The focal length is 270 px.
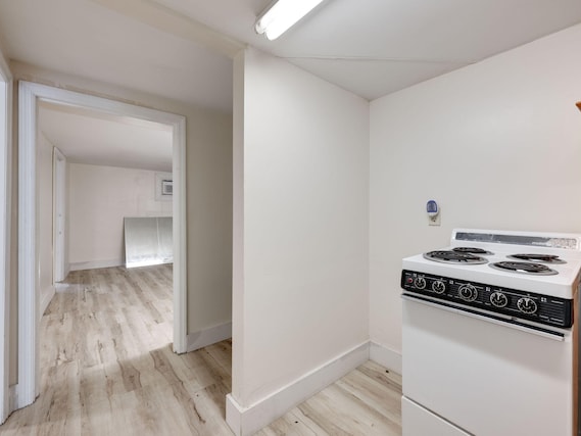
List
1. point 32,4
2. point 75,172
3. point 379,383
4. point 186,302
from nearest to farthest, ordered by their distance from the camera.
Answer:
point 32,4 → point 379,383 → point 186,302 → point 75,172

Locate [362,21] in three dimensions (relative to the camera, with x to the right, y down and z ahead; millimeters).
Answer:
(368, -985, 1341)

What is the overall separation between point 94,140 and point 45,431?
11.9ft

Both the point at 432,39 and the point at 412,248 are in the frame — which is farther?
the point at 412,248

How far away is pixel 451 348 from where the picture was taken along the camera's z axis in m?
1.17

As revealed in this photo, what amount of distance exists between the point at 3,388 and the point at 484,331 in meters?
2.64

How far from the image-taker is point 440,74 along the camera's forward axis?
1.85m

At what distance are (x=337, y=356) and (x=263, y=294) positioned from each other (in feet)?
3.00

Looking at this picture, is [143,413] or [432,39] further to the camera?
[143,413]

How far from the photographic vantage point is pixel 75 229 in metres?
5.91

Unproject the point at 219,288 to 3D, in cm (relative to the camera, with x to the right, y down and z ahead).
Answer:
(-72, 72, 279)

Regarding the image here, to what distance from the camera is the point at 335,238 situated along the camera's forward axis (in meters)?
2.06

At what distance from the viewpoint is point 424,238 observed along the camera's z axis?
6.47 ft

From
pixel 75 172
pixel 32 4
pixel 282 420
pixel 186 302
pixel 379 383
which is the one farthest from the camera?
pixel 75 172

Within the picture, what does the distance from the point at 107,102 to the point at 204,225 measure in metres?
1.24

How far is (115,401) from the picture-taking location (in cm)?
189

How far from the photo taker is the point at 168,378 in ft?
7.06

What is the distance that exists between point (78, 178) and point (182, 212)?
492 cm

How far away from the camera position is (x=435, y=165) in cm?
190

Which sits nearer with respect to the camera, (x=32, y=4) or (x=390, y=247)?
(x=32, y=4)

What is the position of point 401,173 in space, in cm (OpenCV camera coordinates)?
(89, -36, 210)

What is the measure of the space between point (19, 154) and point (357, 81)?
233 centimetres

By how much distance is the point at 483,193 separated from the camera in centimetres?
168
